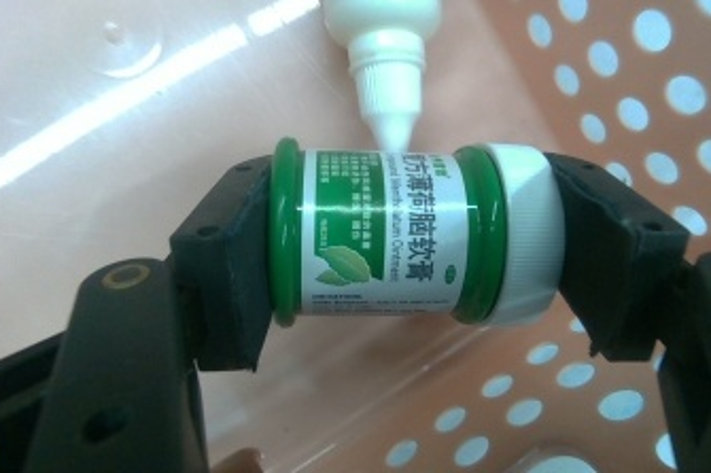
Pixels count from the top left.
Judging from the image, the small green bottle near (412, 234) is about 2 inches long.
In this image, the depth of the small green bottle near (412, 234) is roughly 3 inches.
A gripper closing on the small green bottle near (412, 234) needs an opening of about 1 inch.
